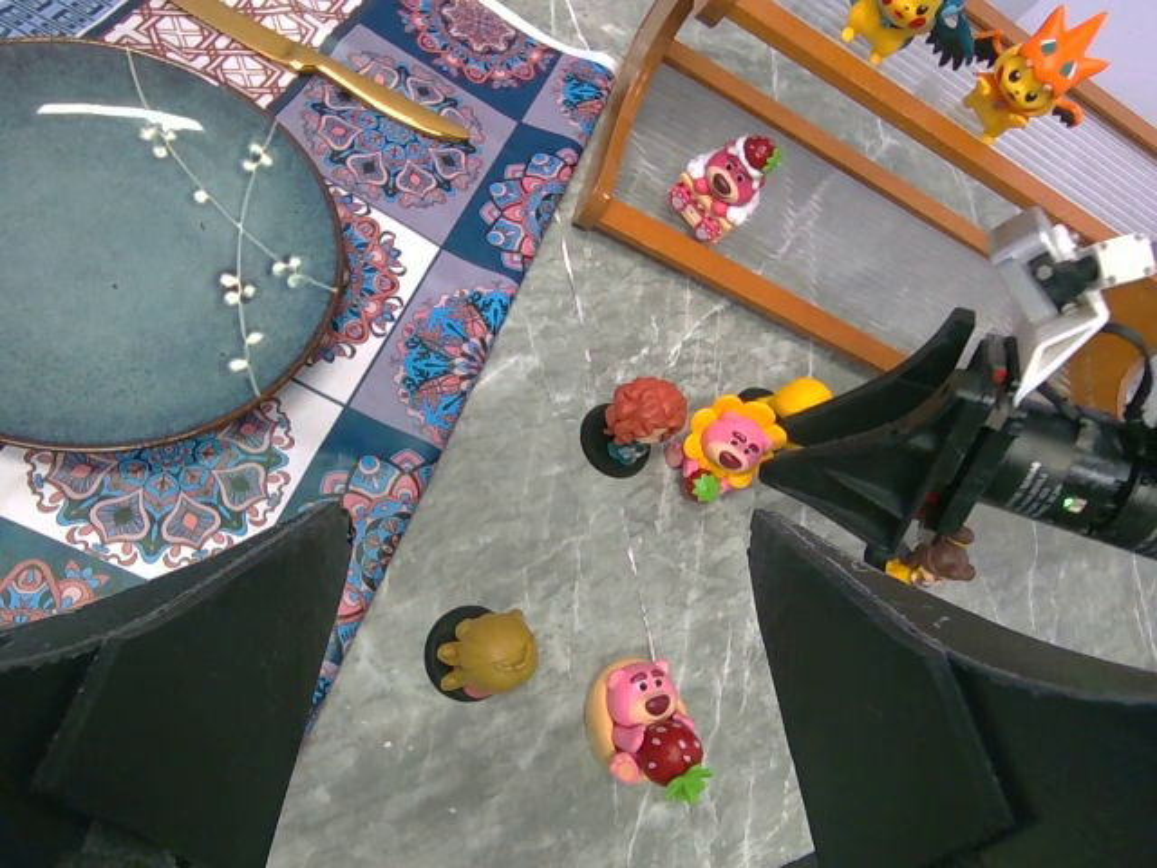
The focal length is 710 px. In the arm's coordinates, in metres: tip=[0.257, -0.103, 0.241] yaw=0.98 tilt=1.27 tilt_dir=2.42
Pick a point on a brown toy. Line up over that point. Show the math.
Brown toy: pixel (479, 650)
Spot straight below the gripper: (378, 625)
Gap right in the image ≈ 0.038 m
Gap up in the image ≈ -0.014 m
Image right, in the arm's axes = (cos(yaw), sin(yaw)) = (cos(0.98), sin(0.98)) = (0.557, 0.830)
Image up, in the arm's axes = (-sin(yaw), cos(yaw)) = (-0.830, 0.557)
Move = gap right · image right + gap up · image up = 0.038 · (0.557, 0.830) + (-0.014) · (-0.830, 0.557) = (0.033, 0.024) m
Goal = tip + move = (0.257, -0.103) + (0.033, 0.024) = (0.290, -0.079) m
Distance to move = √(0.033² + 0.024²) = 0.041 m
Lined up to begin with (within 0.02 m)? 0.041 ≥ 0.02, so no
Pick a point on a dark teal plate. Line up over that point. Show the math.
Dark teal plate: pixel (122, 243)
Spot straight below the gripper: (378, 625)
Gap right in the image ≈ -0.144 m
Gap up in the image ≈ 0.172 m
Image right, in the arm's axes = (cos(yaw), sin(yaw)) = (cos(0.98), sin(0.98)) = (0.557, 0.830)
Image up, in the arm's axes = (-sin(yaw), cos(yaw)) = (-0.830, 0.557)
Move = gap right · image right + gap up · image up = -0.144 · (0.557, 0.830) + 0.172 · (-0.830, 0.557) = (-0.223, -0.024) m
Goal = tip + move = (0.257, -0.103) + (-0.223, -0.024) = (0.034, -0.127) m
Distance to move = √((-0.223)² + (-0.024)²) = 0.224 m
Lined up to begin with (within 0.02 m)? 0.224 ≥ 0.02, so no
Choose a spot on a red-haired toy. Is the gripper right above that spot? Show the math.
Red-haired toy: pixel (644, 415)
Spot straight below the gripper: (378, 625)
Gap right in the image ≈ 0.121 m
Gap up in the image ≈ 0.111 m
Image right, in the arm's axes = (cos(yaw), sin(yaw)) = (cos(0.98), sin(0.98)) = (0.557, 0.830)
Image up, in the arm's axes = (-sin(yaw), cos(yaw)) = (-0.830, 0.557)
Move = gap right · image right + gap up · image up = 0.121 · (0.557, 0.830) + 0.111 · (-0.830, 0.557) = (-0.025, 0.162) m
Goal = tip + move = (0.257, -0.103) + (-0.025, 0.162) = (0.232, 0.059) m
Distance to move = √((-0.025)² + 0.162²) = 0.164 m
Lined up (within 0.02 m)? 0.164 ≥ 0.02, so no
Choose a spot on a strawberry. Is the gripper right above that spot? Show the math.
Strawberry: pixel (669, 758)
Spot straight below the gripper: (378, 625)
Gap right in the image ≈ 0.133 m
Gap up in the image ≈ -0.059 m
Image right, in the arm's axes = (cos(yaw), sin(yaw)) = (cos(0.98), sin(0.98)) = (0.557, 0.830)
Image up, in the arm's axes = (-sin(yaw), cos(yaw)) = (-0.830, 0.557)
Move = gap right · image right + gap up · image up = 0.133 · (0.557, 0.830) + (-0.059) · (-0.830, 0.557) = (0.123, 0.078) m
Goal = tip + move = (0.257, -0.103) + (0.123, 0.078) = (0.380, -0.025) m
Distance to move = √(0.123² + 0.078²) = 0.146 m
Lined up (within 0.02 m)? 0.146 ≥ 0.02, so no
